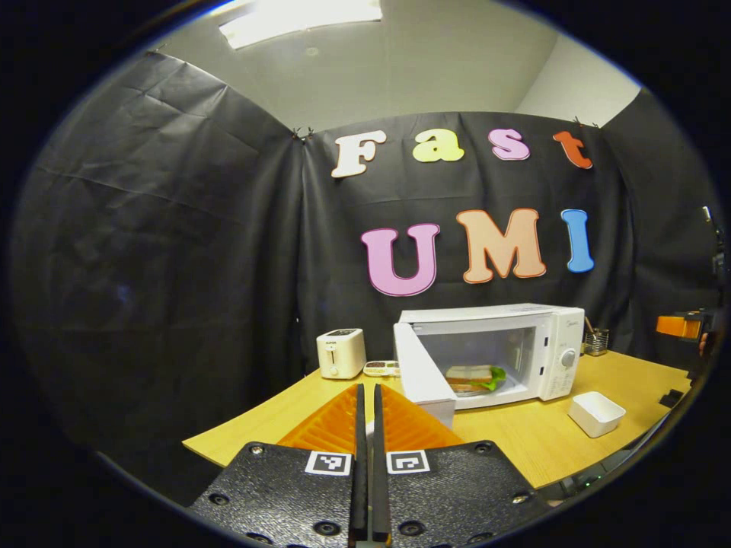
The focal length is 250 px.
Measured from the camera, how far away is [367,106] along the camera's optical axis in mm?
1133

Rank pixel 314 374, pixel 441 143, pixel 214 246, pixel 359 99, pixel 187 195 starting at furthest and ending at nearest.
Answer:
pixel 359 99
pixel 441 143
pixel 314 374
pixel 214 246
pixel 187 195

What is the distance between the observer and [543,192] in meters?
0.768

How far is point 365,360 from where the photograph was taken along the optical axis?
2.938ft

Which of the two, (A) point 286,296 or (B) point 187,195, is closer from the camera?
(B) point 187,195

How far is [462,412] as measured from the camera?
0.404 metres

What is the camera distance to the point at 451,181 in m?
0.893

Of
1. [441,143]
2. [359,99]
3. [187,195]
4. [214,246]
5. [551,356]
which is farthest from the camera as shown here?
[359,99]

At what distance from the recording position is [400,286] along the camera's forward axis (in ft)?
3.023

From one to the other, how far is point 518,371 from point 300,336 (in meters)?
0.838

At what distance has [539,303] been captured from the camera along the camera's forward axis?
0.751 metres

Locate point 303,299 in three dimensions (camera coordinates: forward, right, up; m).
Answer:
(1.004, -0.263, -0.122)

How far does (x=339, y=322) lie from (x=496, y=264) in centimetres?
67.4

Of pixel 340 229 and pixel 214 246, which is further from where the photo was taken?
pixel 340 229

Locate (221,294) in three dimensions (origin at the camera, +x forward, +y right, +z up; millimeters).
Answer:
(632, -428, -69)

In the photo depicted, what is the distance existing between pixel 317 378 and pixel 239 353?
274 millimetres

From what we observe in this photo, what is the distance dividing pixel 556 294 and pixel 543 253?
0.192 metres

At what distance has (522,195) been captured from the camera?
2.608 ft

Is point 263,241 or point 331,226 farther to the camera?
point 331,226

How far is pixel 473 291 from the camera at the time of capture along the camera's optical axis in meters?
0.830

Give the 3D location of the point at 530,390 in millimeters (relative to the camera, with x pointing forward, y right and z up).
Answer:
(371, 349, -277)

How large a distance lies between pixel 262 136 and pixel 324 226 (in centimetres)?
56.5

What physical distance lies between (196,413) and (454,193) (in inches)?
48.06
